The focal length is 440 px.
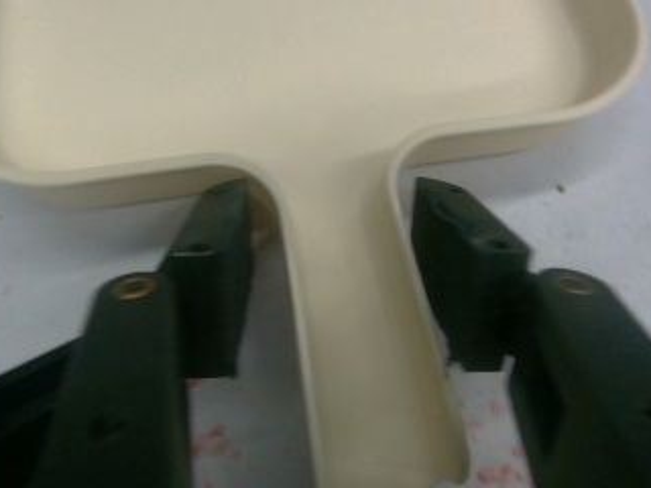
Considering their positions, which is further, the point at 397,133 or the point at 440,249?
the point at 397,133

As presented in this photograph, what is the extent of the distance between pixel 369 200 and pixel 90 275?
0.07 m

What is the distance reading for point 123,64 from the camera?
0.373 ft

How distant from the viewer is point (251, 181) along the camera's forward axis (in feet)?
0.32

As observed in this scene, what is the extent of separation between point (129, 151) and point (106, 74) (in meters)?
0.03

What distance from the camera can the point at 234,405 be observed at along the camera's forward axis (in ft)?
0.32

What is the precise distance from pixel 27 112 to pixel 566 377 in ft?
0.42

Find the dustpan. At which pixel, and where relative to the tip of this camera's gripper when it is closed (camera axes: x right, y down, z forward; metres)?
[283, 82], offset (-0.011, -0.037, 0.006)

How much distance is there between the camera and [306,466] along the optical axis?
3.64 inches

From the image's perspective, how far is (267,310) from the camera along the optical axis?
0.10m

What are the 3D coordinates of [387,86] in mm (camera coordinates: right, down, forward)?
(16, -41, 116)

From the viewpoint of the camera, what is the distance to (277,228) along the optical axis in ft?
0.33

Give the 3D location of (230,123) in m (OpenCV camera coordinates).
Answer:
(-0.024, -0.030, 0.109)

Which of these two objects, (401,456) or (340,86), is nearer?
(401,456)

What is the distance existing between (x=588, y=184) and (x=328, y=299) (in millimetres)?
78

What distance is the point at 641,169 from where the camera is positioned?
4.79 inches

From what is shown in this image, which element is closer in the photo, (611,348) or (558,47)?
(611,348)

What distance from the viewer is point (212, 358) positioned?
7.5 centimetres
